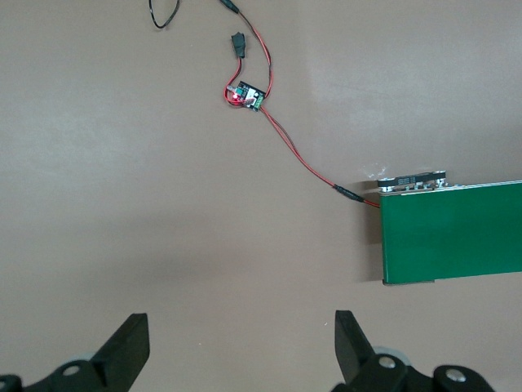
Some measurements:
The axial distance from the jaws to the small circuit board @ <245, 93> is 39.3 cm.
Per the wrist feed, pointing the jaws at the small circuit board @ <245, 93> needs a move up.
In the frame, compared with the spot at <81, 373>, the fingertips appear higher.
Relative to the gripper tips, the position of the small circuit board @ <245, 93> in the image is higher.
